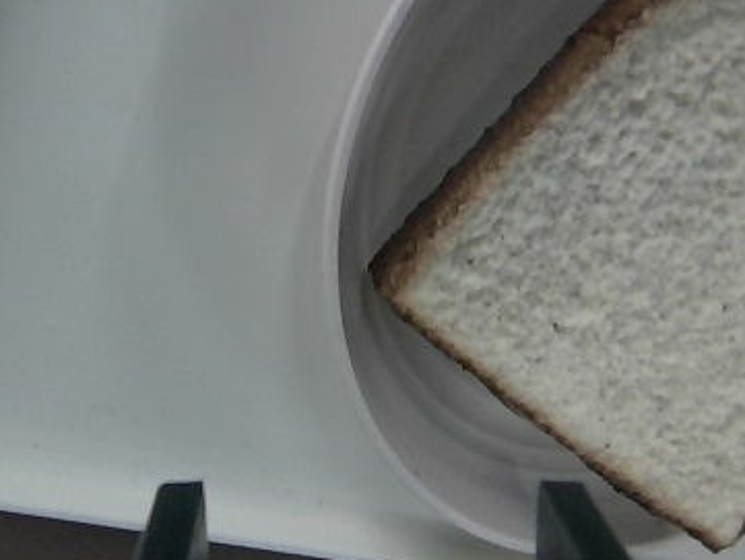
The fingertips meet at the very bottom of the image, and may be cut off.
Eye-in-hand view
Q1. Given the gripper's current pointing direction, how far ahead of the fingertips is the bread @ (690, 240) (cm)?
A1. 5.0 cm.

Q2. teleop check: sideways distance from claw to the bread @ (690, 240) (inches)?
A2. For the bread @ (690, 240): 2.9 in to the right.

